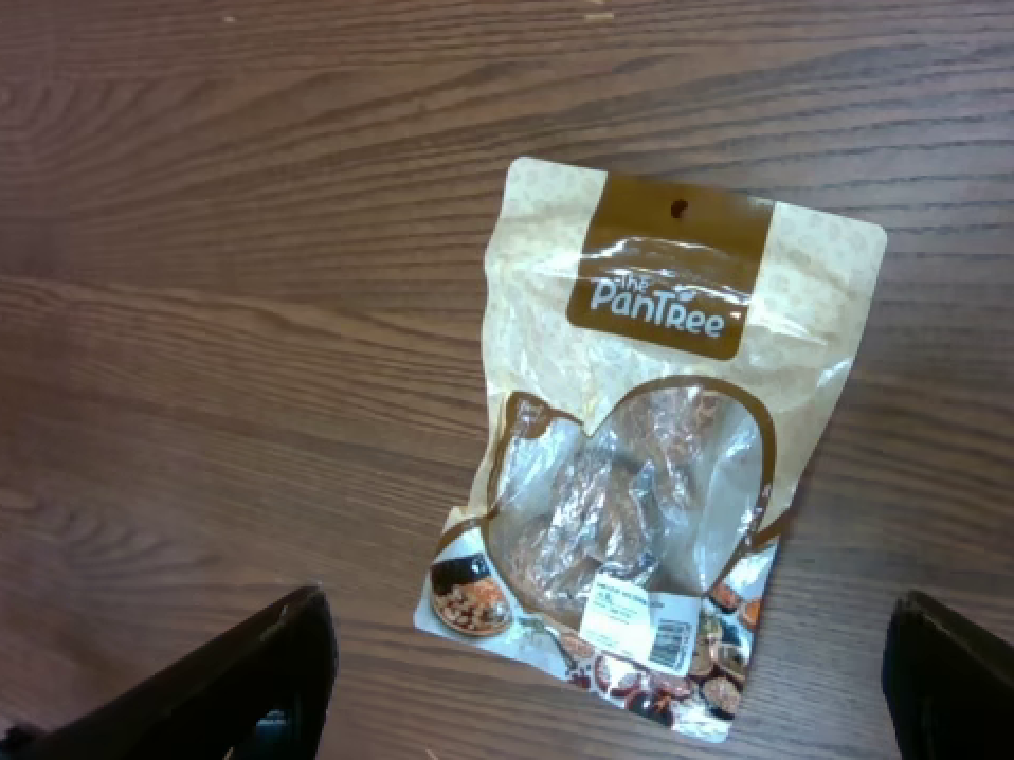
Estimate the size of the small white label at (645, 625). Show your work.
Real span ≈ 4.8 cm
Opposite edges: (584, 610), (693, 638)
Apparent span = sqrt((693 - 584)^2 + (638 - 610)^2) = 113 px
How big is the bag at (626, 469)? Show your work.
Real span ≈ 22.5 cm
Opposite edges: (569, 681), (702, 188)
Apparent span = sqrt((702 - 569)^2 + (681 - 188)^2) = 511 px
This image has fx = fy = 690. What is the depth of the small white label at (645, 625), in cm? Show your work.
Depth = focal length * real span / apparent span = 690 * 4.8 / 113 = 29.3 cm
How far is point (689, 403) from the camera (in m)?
0.275
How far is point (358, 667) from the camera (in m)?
0.399
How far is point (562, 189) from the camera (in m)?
0.287
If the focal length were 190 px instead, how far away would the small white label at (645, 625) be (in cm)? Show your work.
Depth = focal length * real span / apparent span = 190 * 4.8 / 113 = 8.1 cm
